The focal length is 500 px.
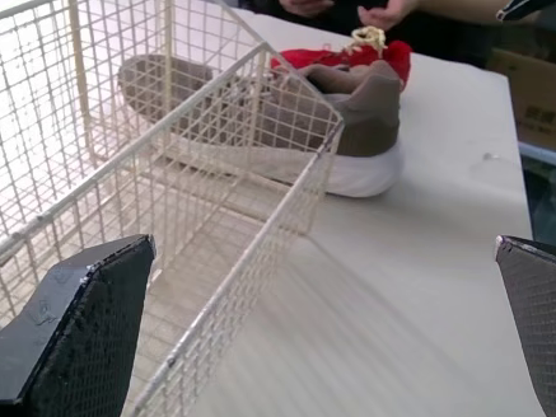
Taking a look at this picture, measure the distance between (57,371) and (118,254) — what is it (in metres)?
0.026

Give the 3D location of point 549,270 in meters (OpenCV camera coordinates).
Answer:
(0.045, 0.010, 0.082)

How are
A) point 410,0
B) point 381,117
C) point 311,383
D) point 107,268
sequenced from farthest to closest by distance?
1. point 410,0
2. point 381,117
3. point 311,383
4. point 107,268

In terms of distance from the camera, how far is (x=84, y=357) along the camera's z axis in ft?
0.224

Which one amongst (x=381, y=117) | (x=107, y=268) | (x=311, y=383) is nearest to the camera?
(x=107, y=268)

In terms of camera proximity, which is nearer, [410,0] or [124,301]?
[124,301]

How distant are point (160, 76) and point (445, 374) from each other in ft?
0.999

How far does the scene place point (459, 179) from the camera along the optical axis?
0.501 m

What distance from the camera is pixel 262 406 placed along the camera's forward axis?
0.290 metres

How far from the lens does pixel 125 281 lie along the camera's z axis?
84mm

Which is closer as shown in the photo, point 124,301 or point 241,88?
point 124,301

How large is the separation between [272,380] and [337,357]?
4.7 centimetres

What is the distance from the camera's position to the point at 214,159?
422 mm

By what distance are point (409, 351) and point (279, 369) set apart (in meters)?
0.091

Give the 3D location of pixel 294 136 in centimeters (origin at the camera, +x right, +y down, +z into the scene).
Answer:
(1.3, -5.6, 39.1)

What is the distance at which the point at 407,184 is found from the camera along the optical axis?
48.1 centimetres

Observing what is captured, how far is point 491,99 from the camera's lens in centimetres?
68.1

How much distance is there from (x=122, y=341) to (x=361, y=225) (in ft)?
1.172

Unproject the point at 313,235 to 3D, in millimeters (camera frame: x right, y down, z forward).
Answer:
(29, 22, 410)

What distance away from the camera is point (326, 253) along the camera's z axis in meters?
0.395

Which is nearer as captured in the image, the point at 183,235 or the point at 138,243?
the point at 138,243

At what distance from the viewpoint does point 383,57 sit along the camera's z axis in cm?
58.3

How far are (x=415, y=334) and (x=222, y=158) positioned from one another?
0.207 metres
